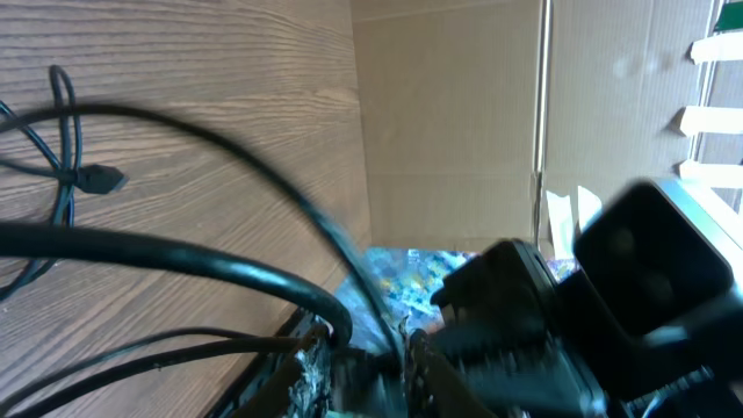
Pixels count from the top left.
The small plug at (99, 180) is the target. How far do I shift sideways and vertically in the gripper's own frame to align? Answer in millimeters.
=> Left: 241 millimeters; down: 50 millimeters
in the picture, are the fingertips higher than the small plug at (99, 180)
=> No
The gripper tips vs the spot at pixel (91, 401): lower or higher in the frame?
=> Higher
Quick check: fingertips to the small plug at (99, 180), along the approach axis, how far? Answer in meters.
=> 0.236 meters
